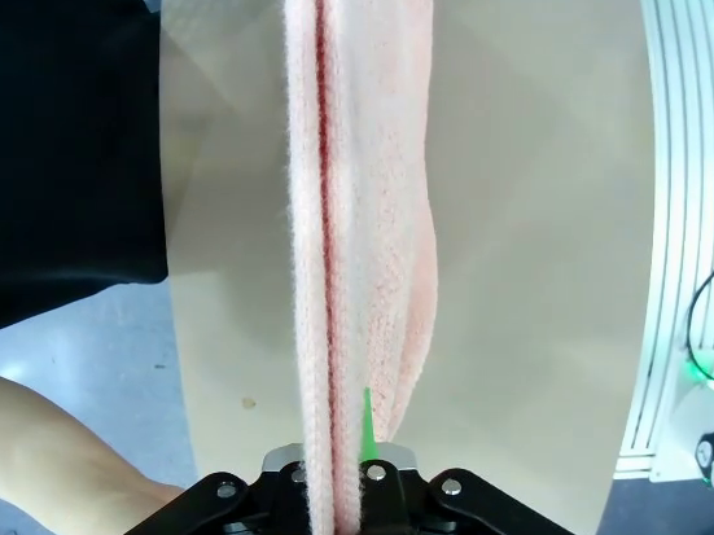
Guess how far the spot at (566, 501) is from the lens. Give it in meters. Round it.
Around 0.54 m.

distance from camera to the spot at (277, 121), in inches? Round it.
Around 21 in.

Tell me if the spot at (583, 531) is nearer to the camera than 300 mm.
No.

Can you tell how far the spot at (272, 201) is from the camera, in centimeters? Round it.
Around 54 cm.

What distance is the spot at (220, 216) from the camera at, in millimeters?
Around 560 mm.

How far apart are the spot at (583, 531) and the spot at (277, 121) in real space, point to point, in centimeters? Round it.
Around 68 cm.

